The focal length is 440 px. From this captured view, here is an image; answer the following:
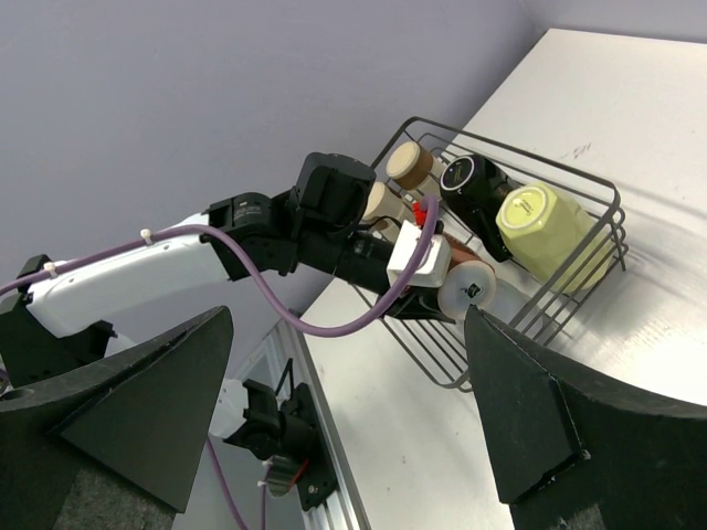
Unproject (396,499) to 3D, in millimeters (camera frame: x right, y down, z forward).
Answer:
(41, 291, 530)

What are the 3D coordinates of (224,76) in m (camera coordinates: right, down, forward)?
(-0.208, -0.281, 0.653)

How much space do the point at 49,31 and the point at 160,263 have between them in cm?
39.7

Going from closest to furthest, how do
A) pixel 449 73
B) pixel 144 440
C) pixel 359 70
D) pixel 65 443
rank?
1. pixel 65 443
2. pixel 144 440
3. pixel 359 70
4. pixel 449 73

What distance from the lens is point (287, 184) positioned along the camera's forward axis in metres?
0.772

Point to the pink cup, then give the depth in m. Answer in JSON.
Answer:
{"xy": [467, 289], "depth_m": 0.442}

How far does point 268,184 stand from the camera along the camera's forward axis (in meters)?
0.761

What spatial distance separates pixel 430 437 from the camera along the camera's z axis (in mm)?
535

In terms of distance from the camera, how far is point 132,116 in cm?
63.8

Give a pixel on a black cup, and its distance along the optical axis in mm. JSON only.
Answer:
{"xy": [475, 183], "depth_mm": 494}

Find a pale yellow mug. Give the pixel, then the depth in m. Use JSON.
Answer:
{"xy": [541, 228], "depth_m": 0.397}

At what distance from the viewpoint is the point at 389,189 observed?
67.7 centimetres

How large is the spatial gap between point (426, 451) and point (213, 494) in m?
0.500

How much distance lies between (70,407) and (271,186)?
721 millimetres

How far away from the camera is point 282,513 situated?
0.656m

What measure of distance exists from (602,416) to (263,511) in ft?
2.416

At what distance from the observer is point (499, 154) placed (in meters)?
0.679

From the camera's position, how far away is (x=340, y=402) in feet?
2.237

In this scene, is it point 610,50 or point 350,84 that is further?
point 350,84

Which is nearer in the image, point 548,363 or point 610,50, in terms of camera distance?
point 548,363
